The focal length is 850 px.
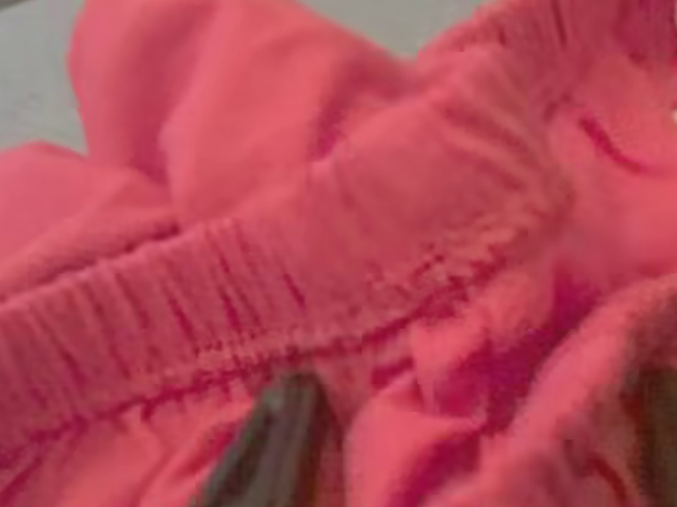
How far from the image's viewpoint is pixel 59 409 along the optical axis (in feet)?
0.368

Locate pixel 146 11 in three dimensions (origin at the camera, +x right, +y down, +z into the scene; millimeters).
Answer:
(-26, -33, 124)

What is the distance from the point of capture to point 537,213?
0.098m

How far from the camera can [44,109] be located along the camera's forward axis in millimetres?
232

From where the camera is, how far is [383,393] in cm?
10.0

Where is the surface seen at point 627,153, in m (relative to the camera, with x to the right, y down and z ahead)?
(0.039, -0.014, 0.110)

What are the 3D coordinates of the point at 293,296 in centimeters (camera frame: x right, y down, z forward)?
(-0.5, 0.5, 10.5)

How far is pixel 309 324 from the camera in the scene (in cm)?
10.5

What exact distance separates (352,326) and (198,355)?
20 mm

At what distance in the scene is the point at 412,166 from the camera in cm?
10.0

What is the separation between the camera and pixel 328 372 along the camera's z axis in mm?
104

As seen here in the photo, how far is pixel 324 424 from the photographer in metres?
0.100

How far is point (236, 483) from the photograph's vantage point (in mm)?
89
